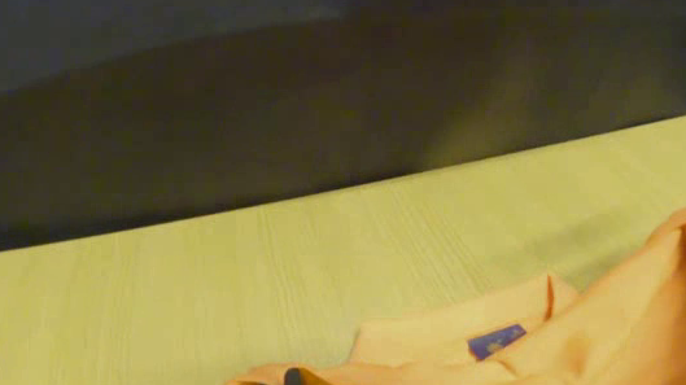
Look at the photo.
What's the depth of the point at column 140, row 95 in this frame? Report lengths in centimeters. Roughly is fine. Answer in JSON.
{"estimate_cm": 28}
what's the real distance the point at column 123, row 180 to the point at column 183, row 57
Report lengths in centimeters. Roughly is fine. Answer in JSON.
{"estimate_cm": 13}
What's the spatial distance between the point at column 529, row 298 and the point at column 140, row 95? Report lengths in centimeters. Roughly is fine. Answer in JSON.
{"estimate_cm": 34}
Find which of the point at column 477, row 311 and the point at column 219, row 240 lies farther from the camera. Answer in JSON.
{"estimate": "point at column 219, row 240"}
